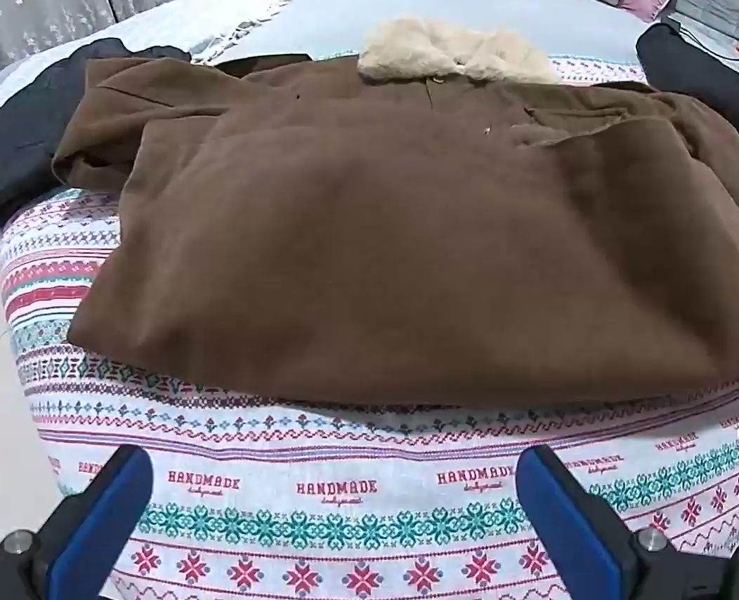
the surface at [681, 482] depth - 6.6 in
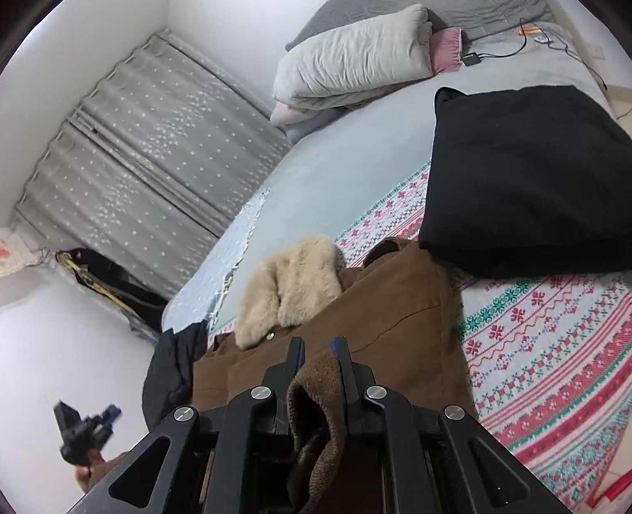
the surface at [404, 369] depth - 8.2 in
